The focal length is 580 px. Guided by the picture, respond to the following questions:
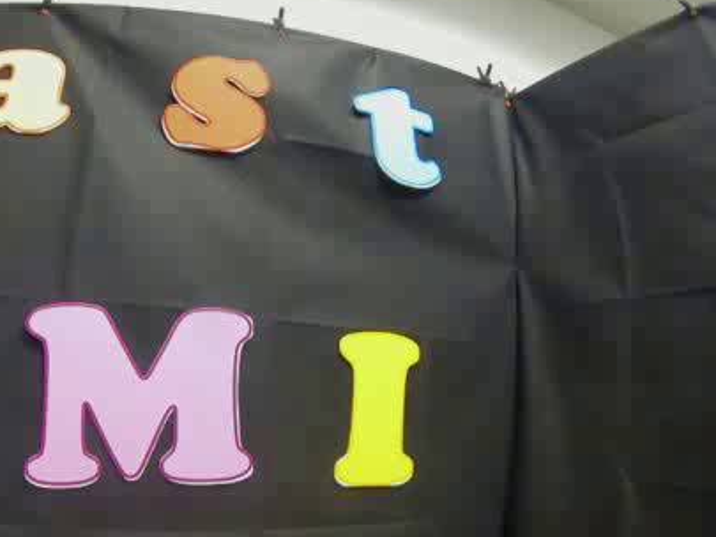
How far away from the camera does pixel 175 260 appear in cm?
86.5

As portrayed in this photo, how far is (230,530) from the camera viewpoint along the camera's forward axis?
763 mm

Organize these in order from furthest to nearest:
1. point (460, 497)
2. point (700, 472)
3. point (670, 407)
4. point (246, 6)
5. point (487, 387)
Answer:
point (246, 6) > point (487, 387) > point (460, 497) > point (670, 407) > point (700, 472)

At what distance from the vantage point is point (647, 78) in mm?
1025

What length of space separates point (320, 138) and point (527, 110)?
534 mm

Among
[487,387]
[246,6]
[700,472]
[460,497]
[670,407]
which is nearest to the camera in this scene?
[700,472]

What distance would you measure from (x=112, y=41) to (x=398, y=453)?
100.5 centimetres

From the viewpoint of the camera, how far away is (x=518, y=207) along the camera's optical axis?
1259mm

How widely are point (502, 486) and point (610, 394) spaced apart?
0.999ft

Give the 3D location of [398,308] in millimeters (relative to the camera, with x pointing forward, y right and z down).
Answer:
(1033, 73, 79)

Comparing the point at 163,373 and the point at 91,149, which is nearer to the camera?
the point at 163,373

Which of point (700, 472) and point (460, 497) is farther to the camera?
point (460, 497)

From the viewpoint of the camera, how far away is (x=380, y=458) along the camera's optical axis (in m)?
0.926

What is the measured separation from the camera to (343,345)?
0.957 metres

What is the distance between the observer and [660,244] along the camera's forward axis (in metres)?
0.956

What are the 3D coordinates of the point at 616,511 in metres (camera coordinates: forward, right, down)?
(0.871, 0.479, 0.452)

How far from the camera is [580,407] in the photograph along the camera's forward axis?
1.005 m

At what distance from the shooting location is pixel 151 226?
863 mm

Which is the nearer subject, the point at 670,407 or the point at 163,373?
the point at 163,373

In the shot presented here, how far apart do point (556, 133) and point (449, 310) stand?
1.748 ft

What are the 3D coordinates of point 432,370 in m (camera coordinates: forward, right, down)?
(1.029, 0.136, 0.205)

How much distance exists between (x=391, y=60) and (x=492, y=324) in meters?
0.695

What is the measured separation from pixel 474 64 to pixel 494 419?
1.029 metres
